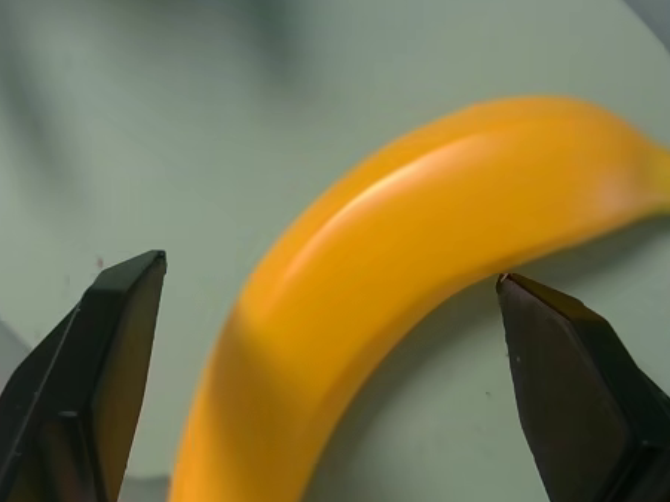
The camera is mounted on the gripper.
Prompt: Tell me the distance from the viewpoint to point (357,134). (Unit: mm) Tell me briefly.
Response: The distance between the lens and point (357,134) is 166 millimeters.

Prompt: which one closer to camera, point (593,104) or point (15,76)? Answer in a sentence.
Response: Between point (593,104) and point (15,76), the lens is nearest to point (593,104).

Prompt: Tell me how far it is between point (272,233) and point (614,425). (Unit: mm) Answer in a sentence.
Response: Taking depth into account, point (272,233) and point (614,425) are 108 millimeters apart.

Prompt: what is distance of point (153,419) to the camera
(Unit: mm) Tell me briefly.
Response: Point (153,419) sits 181 millimeters from the camera.

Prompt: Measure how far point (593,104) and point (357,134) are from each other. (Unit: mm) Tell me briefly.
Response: Point (593,104) and point (357,134) are 59 millimeters apart.

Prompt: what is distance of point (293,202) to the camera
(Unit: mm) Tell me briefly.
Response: By my estimate, point (293,202) is 170 millimeters from the camera.

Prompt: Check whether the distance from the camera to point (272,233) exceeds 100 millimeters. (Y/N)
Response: Y

